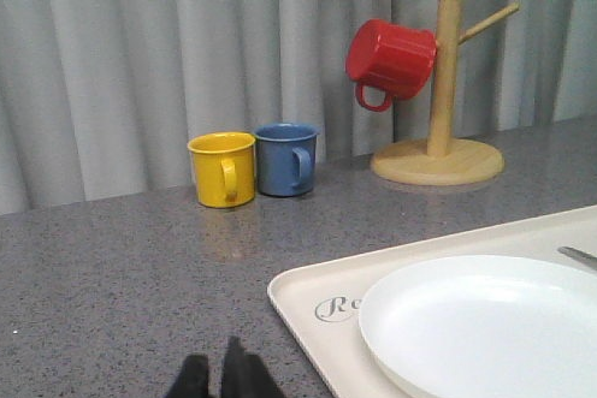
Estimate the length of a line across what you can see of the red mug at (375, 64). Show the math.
Actual size ~ 9.2 cm
Edges: (346, 58), (429, 76)
Size in pixels = sqrt((429 - 346)**2 + (76 - 58)**2) = 85 px
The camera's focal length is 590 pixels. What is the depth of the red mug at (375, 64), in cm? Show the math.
Depth = focal length * actual size / size in pixels = 590 * 9.2 / 85 = 63.9 cm
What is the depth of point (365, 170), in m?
0.74
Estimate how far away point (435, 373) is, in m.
0.37
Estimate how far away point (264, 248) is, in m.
0.56
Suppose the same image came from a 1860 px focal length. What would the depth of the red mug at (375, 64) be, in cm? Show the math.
Depth = focal length * actual size / size in pixels = 1860 * 9.2 / 85 = 201.3 cm
